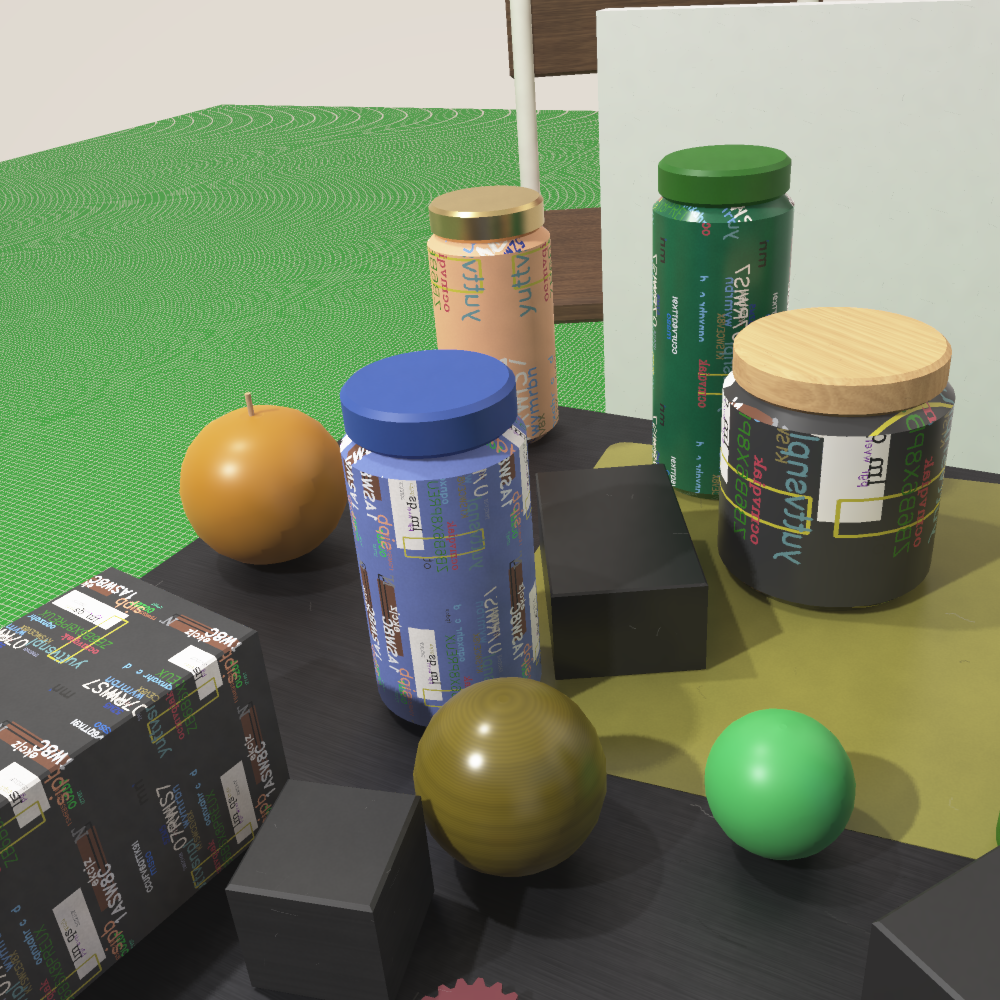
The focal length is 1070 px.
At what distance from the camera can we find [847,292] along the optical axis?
31.75 inches

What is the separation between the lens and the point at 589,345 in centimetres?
235.4

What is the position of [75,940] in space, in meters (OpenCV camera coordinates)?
(-0.113, 0.118, 0.285)

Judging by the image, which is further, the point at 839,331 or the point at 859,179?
the point at 859,179

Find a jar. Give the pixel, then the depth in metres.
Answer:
(441, 525), 0.328 metres

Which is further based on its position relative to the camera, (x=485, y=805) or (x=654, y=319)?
(x=654, y=319)

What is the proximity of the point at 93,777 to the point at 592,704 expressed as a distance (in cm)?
17.4

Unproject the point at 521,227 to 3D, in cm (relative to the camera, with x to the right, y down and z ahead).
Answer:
(1.0, -13.1, 51.3)

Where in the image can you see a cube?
(333, 892)

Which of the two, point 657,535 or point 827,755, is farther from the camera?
point 657,535

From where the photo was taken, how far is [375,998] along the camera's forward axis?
27.8 cm

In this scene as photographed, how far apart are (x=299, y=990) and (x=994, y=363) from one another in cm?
68.4

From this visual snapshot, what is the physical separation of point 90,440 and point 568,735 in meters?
1.983

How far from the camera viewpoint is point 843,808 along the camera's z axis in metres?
0.297

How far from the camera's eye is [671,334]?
47.2 cm

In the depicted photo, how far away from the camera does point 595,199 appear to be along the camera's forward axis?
3.505m

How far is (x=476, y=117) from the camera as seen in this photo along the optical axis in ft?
16.602

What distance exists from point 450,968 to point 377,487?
0.138m

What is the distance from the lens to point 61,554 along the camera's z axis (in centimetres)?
170.9
